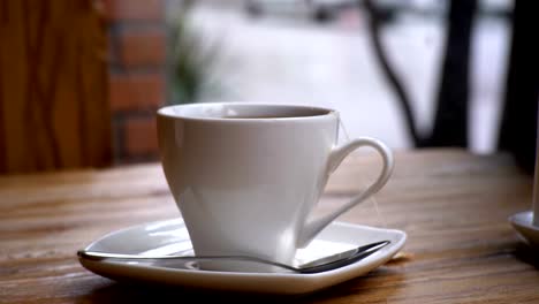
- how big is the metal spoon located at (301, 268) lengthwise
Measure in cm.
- 14.6 centimetres.
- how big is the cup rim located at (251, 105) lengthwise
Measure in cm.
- 8.7 centimetres.
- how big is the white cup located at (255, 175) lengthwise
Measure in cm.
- 10.2 centimetres.
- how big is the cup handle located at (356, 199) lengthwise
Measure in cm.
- 6.2 centimetres.
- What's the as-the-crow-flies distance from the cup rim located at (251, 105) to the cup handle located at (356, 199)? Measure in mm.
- 76 millimetres.
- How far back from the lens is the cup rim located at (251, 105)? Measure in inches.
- 20.9 inches.
